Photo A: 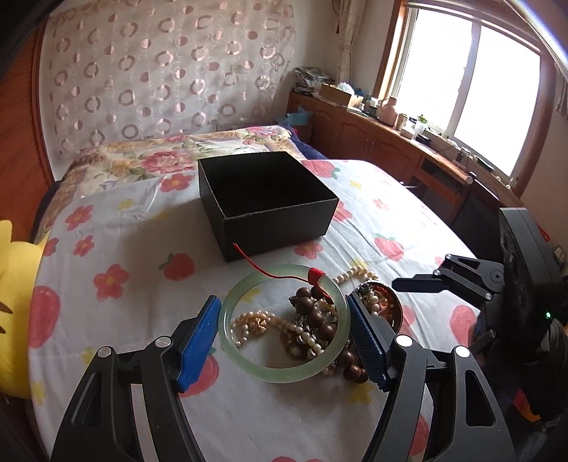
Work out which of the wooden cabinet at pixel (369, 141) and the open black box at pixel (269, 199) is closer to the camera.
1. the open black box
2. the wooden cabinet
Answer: 1
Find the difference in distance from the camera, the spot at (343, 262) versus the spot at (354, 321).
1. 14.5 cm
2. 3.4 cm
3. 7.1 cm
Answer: 1
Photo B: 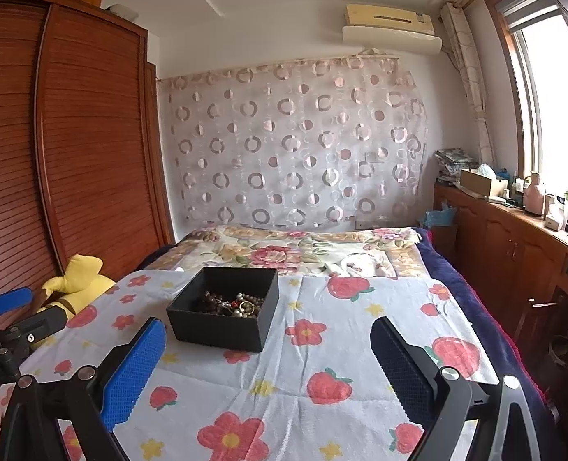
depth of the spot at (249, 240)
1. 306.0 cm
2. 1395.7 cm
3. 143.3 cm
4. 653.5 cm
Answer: 3
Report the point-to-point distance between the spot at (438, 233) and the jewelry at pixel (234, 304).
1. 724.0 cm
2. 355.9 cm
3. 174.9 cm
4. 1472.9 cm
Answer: 3
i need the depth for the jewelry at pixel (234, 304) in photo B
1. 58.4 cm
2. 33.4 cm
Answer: 2
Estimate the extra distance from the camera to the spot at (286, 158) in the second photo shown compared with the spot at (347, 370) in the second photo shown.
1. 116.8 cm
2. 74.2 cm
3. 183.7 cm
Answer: 3
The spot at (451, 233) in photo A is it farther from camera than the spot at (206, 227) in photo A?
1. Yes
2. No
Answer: 1
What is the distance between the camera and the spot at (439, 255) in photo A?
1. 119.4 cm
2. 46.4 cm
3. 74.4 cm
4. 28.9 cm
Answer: 4
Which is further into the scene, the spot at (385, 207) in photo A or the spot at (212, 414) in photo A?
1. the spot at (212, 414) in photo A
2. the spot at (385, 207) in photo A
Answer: 2
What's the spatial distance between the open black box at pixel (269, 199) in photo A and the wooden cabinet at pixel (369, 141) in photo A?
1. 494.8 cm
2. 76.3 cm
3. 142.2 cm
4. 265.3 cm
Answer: 3
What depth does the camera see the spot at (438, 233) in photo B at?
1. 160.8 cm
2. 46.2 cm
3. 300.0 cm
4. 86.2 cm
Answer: 1
